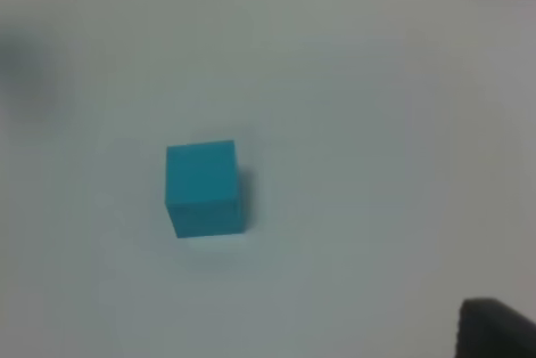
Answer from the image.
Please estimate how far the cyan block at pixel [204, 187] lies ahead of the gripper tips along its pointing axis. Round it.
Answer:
10in
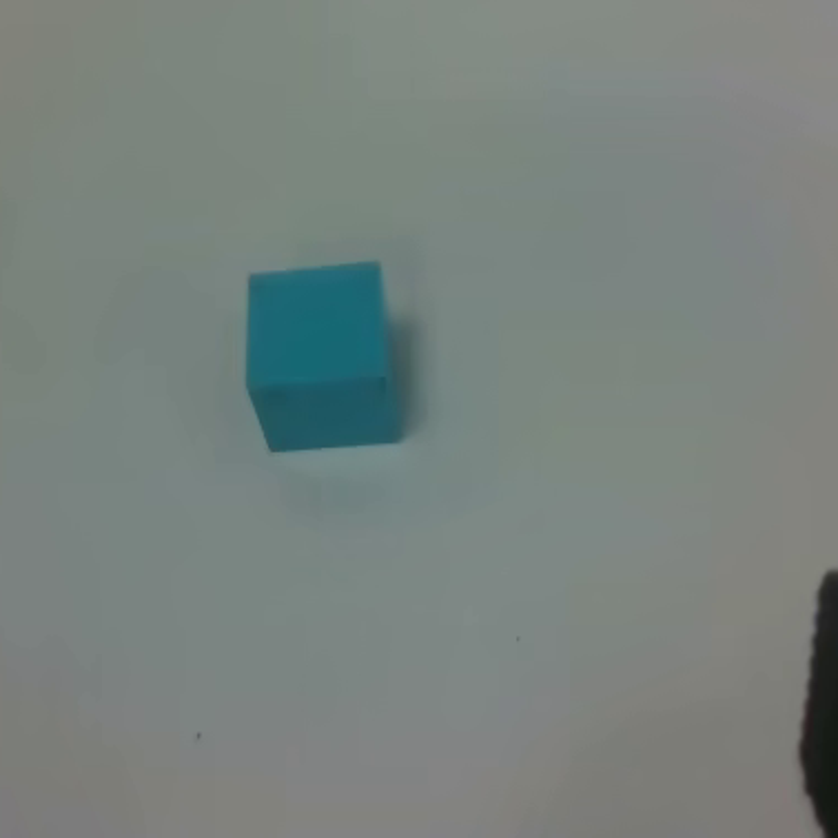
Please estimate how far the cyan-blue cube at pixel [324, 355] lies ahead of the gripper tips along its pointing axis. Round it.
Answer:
10in
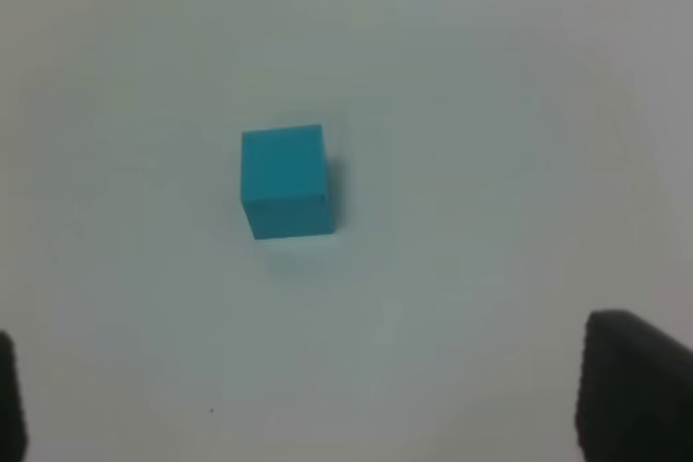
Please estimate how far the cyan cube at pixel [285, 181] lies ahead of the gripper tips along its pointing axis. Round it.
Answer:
10in
